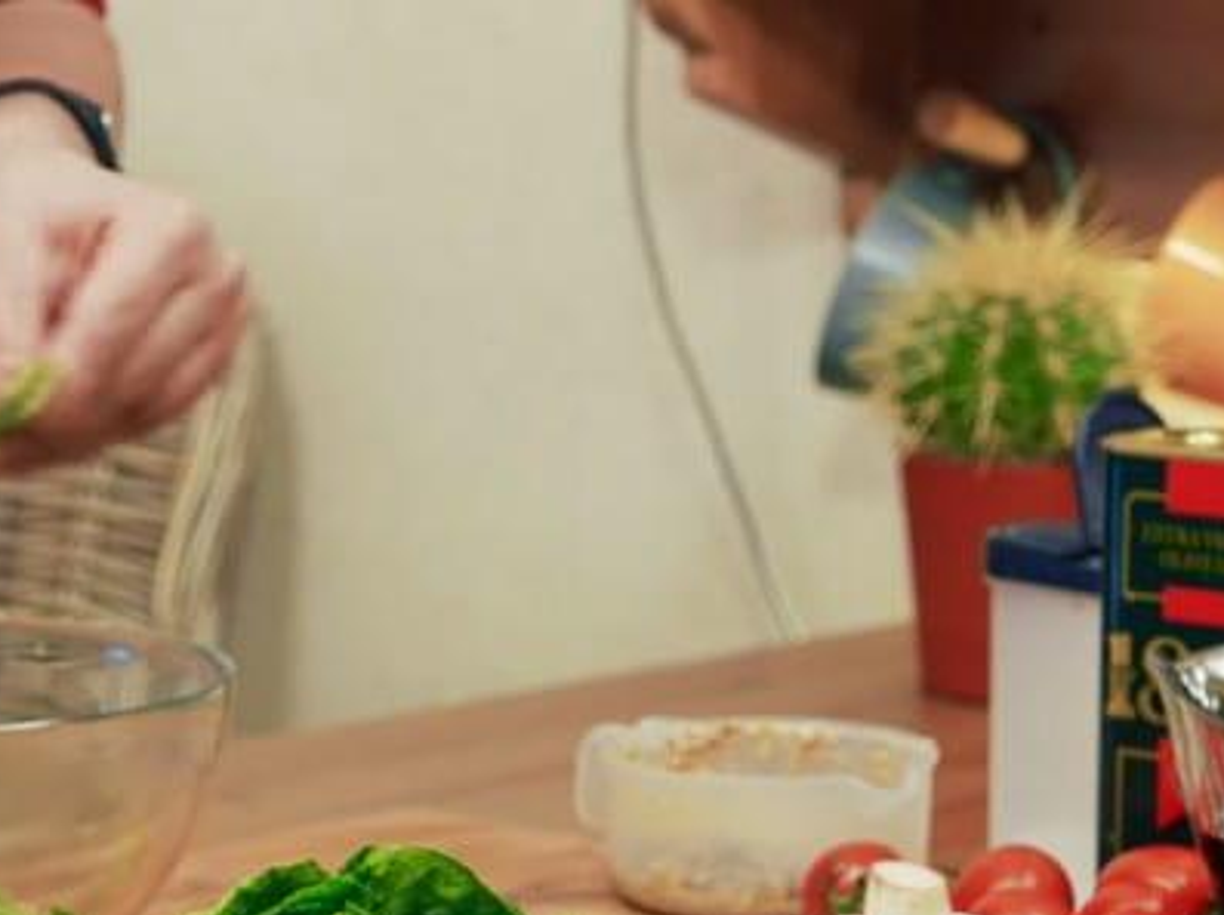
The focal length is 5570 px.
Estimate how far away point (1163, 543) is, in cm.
175.4
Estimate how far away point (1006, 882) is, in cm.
171.6
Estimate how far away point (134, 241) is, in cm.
176.1
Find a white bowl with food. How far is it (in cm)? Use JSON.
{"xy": [744, 805], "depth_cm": 180.4}
